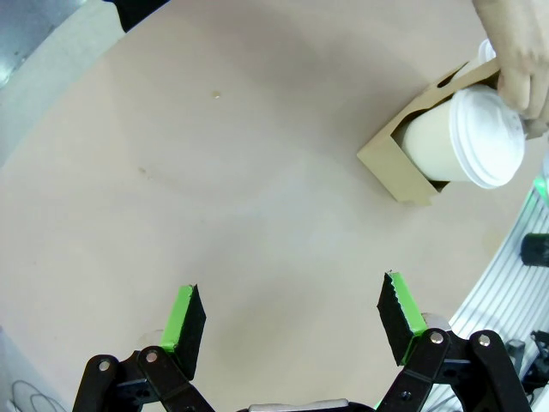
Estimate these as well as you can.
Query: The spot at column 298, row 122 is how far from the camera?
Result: 371 mm
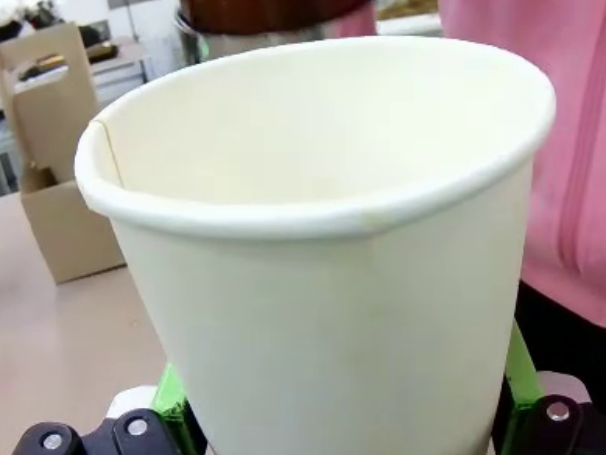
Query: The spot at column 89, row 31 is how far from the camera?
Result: 2184 mm
